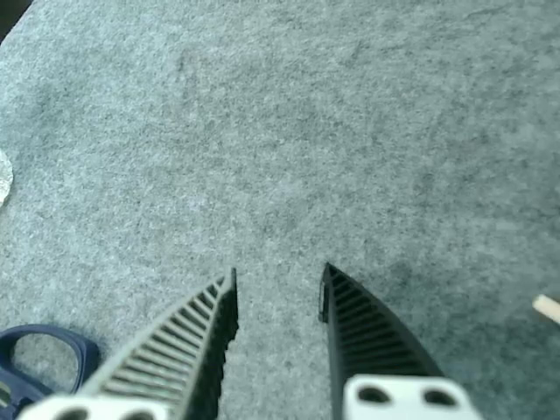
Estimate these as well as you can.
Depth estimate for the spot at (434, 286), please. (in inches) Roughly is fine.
approximately 6 in
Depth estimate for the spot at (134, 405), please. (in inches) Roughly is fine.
approximately 3 in
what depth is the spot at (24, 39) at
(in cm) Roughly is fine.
approximately 31 cm
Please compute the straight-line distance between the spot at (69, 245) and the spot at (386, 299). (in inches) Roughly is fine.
approximately 7 in
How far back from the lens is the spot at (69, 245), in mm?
approximately 224 mm
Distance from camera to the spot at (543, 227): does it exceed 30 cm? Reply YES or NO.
NO
